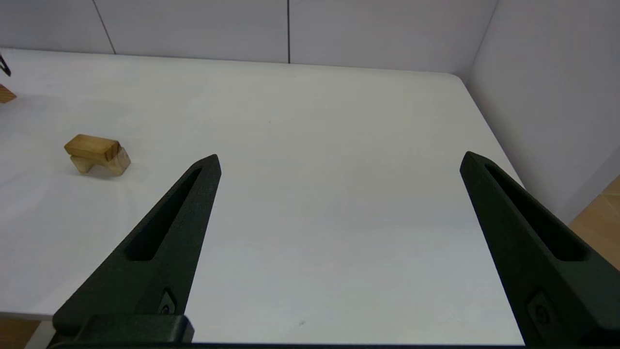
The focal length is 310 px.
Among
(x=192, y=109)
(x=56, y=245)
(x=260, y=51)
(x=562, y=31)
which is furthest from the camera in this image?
(x=260, y=51)

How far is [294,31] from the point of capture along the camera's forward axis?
63.3 centimetres

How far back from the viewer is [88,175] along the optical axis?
1.410ft

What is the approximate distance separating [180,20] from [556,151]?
694 mm

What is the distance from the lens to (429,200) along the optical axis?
411mm

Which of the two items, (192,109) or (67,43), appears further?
(67,43)

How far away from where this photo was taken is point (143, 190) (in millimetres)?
412

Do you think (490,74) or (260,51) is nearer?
(490,74)

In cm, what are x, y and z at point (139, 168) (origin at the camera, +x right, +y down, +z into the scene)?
(-24.4, -1.1, 44.2)

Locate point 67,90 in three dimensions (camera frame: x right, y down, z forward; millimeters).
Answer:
(-469, -167, 597)

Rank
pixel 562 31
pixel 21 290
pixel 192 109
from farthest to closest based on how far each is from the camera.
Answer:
pixel 192 109
pixel 562 31
pixel 21 290

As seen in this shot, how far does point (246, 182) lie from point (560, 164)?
1.400 feet

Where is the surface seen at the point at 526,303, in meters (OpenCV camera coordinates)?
(0.057, 0.033, 0.082)

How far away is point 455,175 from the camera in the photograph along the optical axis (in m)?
0.449

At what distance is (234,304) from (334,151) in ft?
0.871

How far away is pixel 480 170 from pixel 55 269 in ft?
1.322

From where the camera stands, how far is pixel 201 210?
0.102 m

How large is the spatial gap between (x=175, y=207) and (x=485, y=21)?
709mm

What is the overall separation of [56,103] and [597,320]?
737 millimetres

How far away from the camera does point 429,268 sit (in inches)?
13.28

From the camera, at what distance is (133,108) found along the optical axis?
555 mm

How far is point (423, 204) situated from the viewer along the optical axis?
40.6 cm

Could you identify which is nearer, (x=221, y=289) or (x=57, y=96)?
(x=221, y=289)
